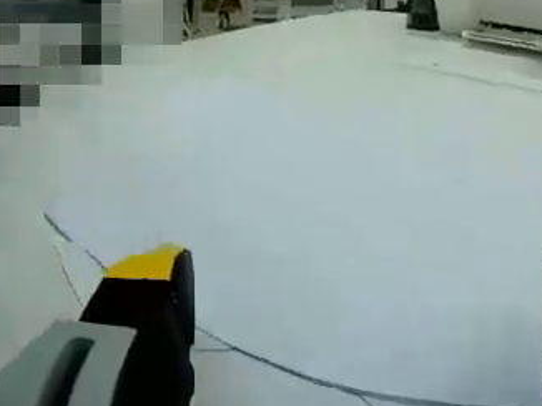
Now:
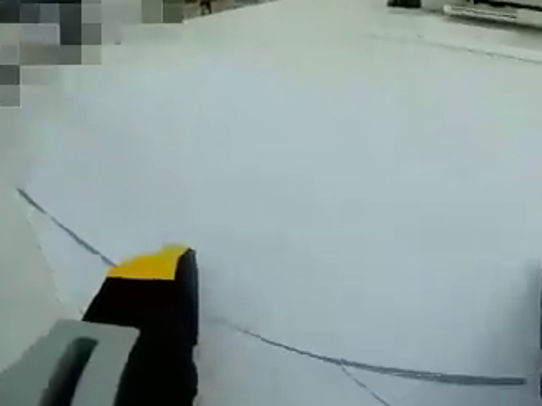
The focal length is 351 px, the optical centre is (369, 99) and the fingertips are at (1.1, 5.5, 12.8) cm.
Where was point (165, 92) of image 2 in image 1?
[182, 116]
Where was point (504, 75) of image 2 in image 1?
[518, 104]
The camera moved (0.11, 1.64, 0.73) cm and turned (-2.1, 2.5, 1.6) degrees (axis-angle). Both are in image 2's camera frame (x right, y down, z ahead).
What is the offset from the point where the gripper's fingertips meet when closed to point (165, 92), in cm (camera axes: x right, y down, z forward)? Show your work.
Same point in image 1: (182, 116)
Lens distortion: too large to triangulate
Depth by eye ≈ 28.0 cm
Right of the camera ≈ -18.5 cm
Down from the camera ≈ -0.7 cm
From the fingertips = (right, down, depth) − fingertips = (-18.5, -0.7, 28.0) − (1.1, 5.5, 12.8) = (-19.6, -6.2, 15.2) cm
Between the fingers? no
